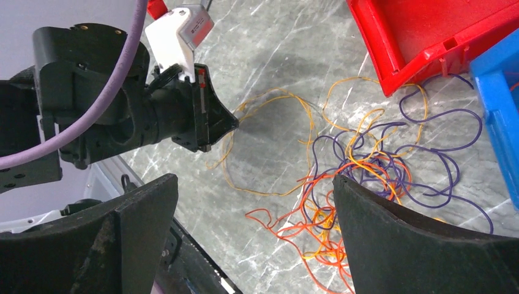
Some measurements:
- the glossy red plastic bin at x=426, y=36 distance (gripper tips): 9.2 inches.
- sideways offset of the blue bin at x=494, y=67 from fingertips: Right 6.4 inches.
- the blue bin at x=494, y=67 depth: 7.1 inches.
